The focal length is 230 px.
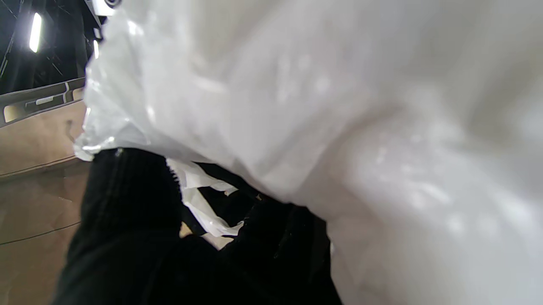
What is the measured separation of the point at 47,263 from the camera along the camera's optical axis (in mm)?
525

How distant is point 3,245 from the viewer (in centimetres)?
53.9

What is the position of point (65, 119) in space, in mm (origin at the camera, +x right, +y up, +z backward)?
(-706, 127, -795)

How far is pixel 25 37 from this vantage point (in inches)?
118.81

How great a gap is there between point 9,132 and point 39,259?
50.2 cm

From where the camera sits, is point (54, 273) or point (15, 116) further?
point (15, 116)

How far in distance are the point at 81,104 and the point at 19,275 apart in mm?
581

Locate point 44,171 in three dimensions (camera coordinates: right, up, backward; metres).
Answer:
(-0.673, -0.046, -0.684)

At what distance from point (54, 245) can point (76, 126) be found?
16.32 inches

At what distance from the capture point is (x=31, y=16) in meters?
3.133

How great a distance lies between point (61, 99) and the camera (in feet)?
2.793

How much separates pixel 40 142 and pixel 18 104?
0.783 ft

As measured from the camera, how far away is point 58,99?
33.58 inches

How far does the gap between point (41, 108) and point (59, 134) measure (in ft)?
0.553

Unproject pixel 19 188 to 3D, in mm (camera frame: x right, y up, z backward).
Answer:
(-703, -91, -639)

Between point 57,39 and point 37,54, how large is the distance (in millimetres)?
544

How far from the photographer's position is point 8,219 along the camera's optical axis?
1.908ft

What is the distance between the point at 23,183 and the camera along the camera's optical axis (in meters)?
0.650

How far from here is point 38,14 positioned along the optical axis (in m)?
3.250
